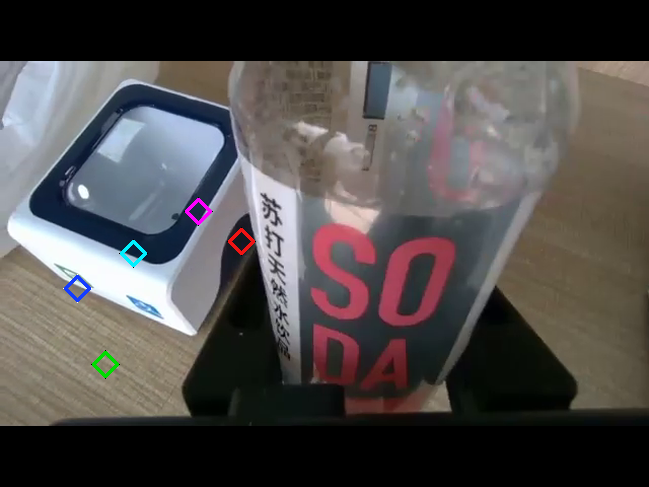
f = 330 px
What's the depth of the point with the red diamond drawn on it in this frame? About 18.9 cm.
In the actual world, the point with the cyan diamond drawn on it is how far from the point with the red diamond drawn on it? About 6.0 cm.
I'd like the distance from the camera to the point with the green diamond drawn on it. About 17.5 cm.
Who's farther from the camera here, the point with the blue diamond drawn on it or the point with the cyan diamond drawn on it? The point with the blue diamond drawn on it.
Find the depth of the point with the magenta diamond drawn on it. About 15.1 cm.
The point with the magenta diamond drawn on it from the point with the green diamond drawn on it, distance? About 10.2 cm.
